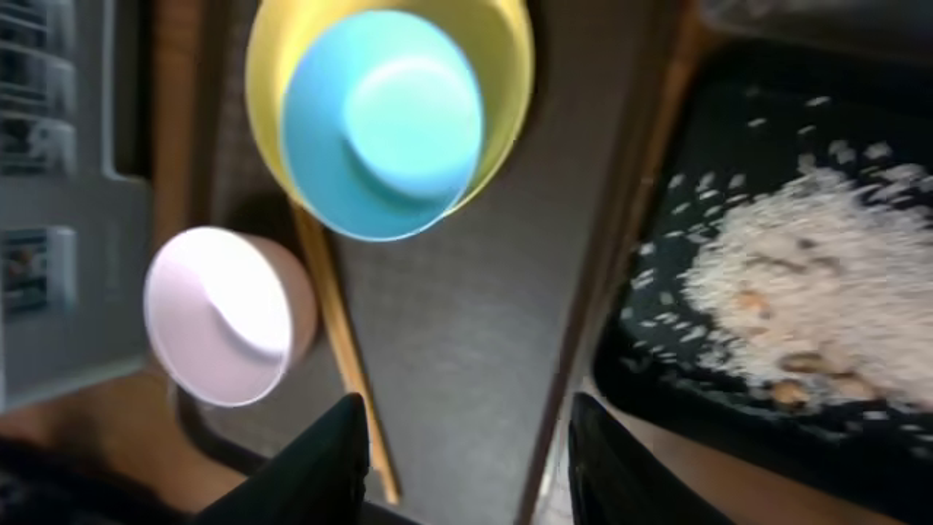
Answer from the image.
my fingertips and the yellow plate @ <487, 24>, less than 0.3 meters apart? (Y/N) Y
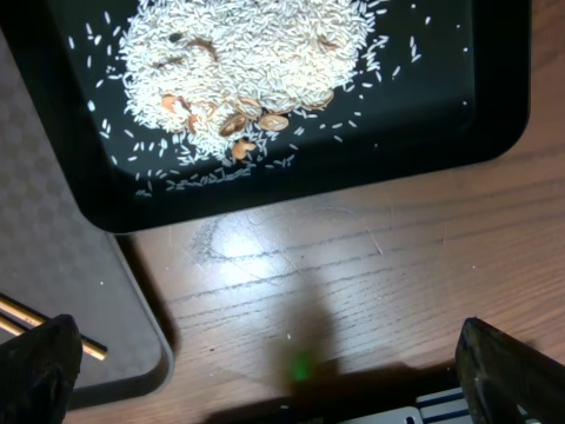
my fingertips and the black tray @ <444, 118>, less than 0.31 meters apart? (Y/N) Y
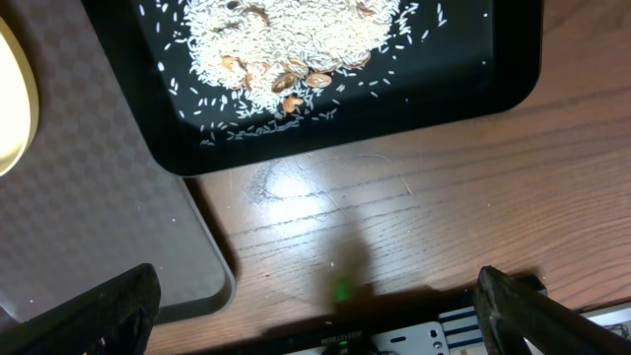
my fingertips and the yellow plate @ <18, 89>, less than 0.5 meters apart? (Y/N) Y
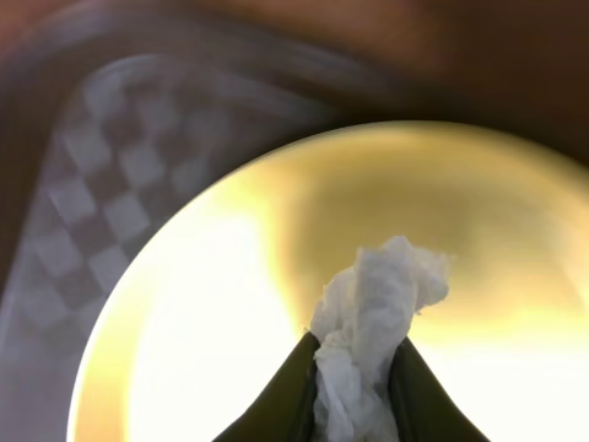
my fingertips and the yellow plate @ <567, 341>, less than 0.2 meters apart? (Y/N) Y
